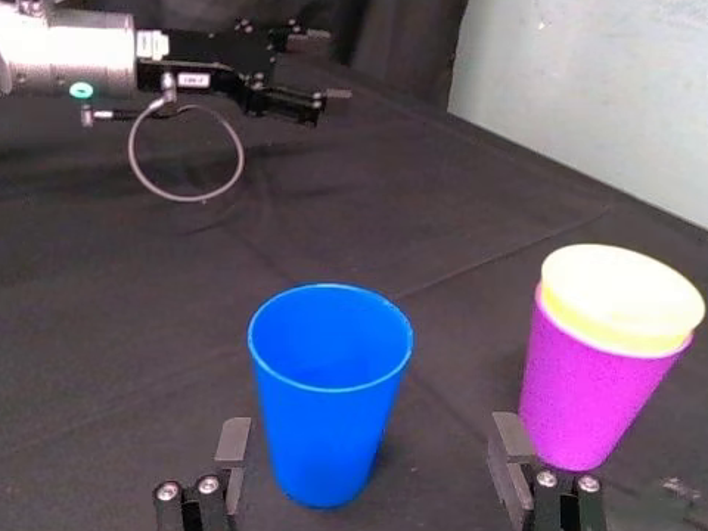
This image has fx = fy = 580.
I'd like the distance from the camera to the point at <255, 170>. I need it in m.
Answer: 0.54 meters
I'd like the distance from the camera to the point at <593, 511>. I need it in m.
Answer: 0.15 meters
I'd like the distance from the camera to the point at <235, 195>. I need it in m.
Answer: 0.49 meters
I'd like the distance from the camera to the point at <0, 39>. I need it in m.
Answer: 0.34 meters
